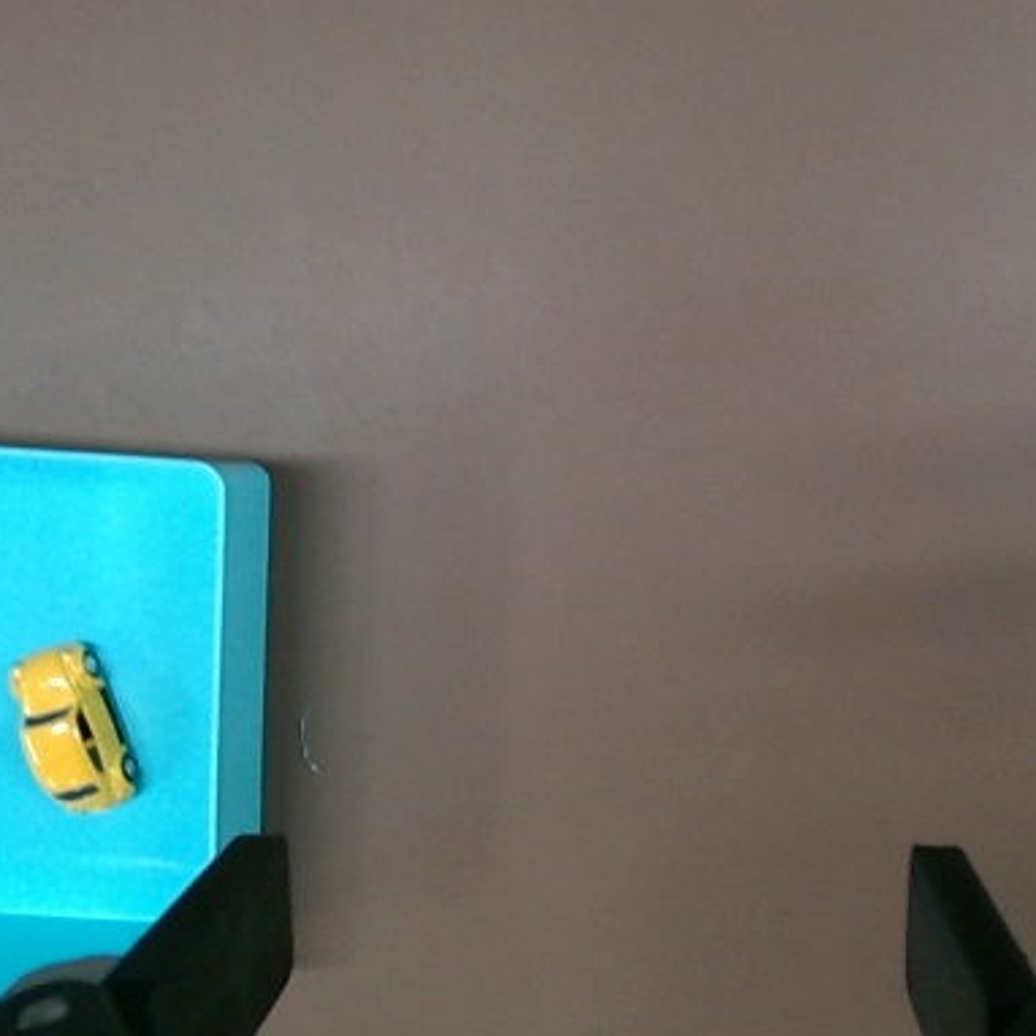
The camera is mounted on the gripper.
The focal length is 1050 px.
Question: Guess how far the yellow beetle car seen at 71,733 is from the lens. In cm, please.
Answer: ~62.1 centimeters.

